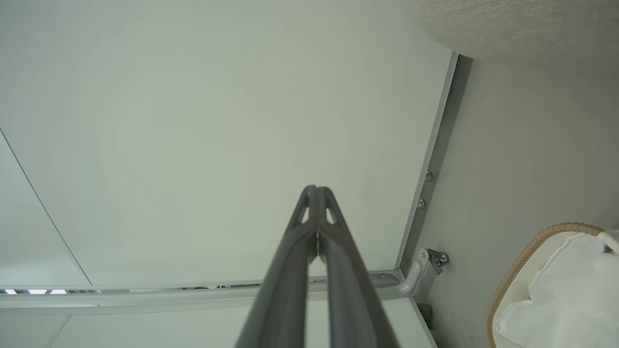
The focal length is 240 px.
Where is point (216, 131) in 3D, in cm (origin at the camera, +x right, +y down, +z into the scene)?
(-24.4, -11.3, 62.8)

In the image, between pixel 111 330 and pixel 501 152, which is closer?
pixel 501 152

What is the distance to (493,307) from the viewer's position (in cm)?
39.1

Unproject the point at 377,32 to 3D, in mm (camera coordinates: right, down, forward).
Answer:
(164, -336, 556)

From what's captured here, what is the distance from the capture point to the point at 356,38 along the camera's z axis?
56.0 cm

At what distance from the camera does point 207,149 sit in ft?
2.12

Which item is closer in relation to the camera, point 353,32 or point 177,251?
point 353,32

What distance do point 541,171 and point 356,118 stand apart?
412 millimetres

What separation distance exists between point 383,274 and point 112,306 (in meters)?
0.96

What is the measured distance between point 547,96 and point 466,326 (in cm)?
62.8

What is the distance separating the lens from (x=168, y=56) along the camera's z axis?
537mm

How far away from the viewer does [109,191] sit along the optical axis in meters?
0.67

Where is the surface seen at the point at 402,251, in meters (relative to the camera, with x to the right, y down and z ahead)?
(0.361, 0.302, 0.909)

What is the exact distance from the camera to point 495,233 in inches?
22.00

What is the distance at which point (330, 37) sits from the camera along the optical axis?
1.820 ft

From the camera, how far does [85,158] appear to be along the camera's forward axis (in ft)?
2.01

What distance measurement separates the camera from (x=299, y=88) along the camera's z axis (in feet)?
1.98

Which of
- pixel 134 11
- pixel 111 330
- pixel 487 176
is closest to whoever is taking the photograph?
pixel 134 11

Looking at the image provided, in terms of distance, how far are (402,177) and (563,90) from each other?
41.6 cm

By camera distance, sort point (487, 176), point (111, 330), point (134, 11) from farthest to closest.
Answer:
point (111, 330) → point (487, 176) → point (134, 11)

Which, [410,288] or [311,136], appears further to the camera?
[410,288]

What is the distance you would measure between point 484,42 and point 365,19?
14.95 inches

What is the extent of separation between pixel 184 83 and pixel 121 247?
0.59 m
